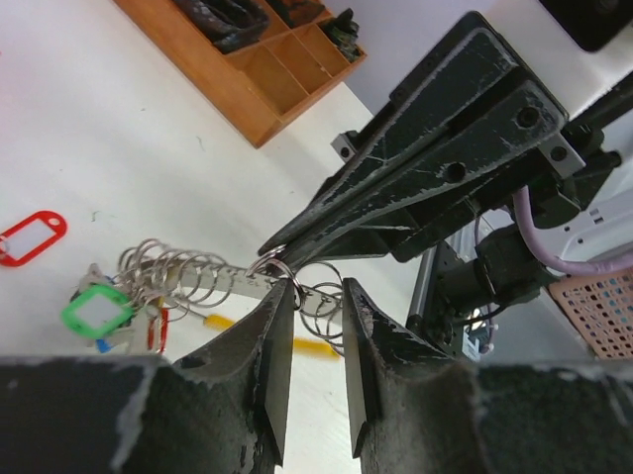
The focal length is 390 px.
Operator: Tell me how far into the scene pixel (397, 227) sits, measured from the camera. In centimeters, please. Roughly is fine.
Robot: 18
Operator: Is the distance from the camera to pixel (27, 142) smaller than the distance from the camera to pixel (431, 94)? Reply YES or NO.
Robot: NO.
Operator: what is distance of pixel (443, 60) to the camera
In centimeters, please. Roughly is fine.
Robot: 16
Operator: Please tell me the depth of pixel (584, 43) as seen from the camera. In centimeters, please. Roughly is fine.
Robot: 14
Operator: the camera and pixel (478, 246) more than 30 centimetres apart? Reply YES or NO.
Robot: YES.
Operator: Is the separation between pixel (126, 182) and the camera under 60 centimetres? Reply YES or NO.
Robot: YES.
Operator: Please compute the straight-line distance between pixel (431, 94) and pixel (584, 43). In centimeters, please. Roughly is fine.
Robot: 6
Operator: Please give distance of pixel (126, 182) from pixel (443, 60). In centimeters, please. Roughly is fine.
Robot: 26
